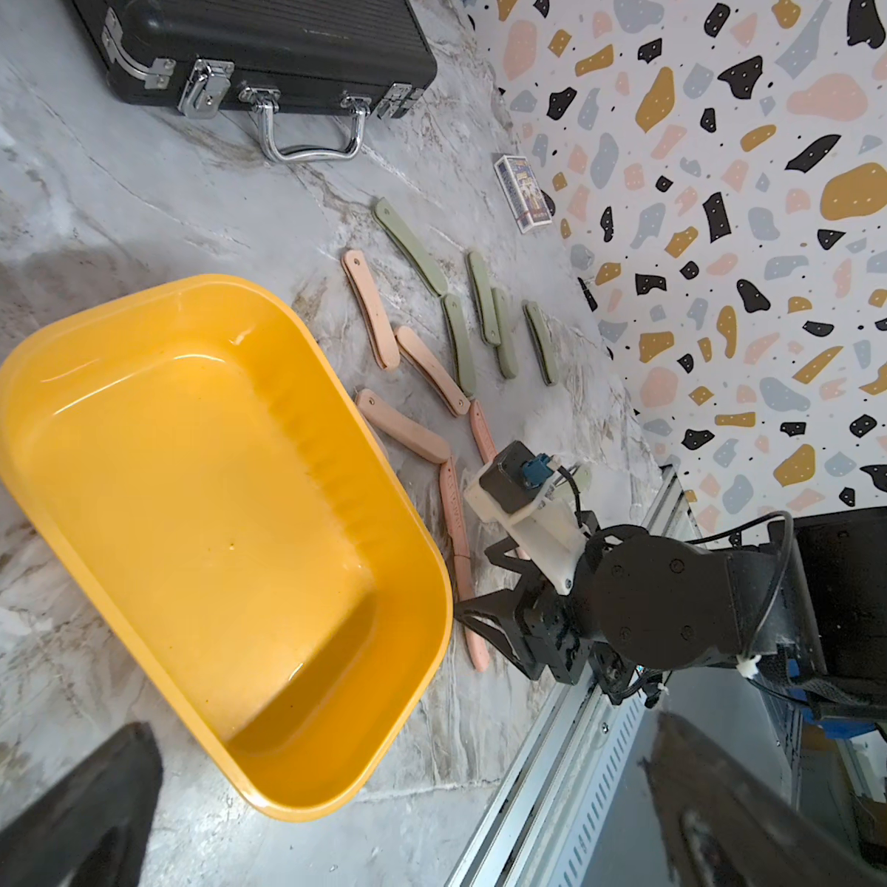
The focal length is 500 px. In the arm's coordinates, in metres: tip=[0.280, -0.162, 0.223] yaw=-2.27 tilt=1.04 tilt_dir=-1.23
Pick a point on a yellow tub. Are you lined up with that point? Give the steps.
Yellow tub: pixel (188, 457)
Where the gripper would land if lowered straight down: (166, 705)
Gap right in the picture: about 0.010 m
Gap up in the picture: about 0.119 m
Picture right, in the arm's axes = (cos(yaw), sin(yaw)) = (cos(-2.27), sin(-2.27)) = (-0.644, -0.765)
Picture up, in the arm's axes = (-sin(yaw), cos(yaw)) = (0.765, -0.644)
Move = gap right * picture right + gap up * picture up = 0.010 * (-0.644, -0.765) + 0.119 * (0.765, -0.644) = (0.085, -0.084) m
Target = tip + move = (0.280, -0.162) + (0.085, -0.084) = (0.365, -0.246) m
Distance to move = sqrt(0.085^2 + (-0.084)^2) = 0.120 m
Lined up (within 0.02 m)? 0.120 >= 0.02, so no
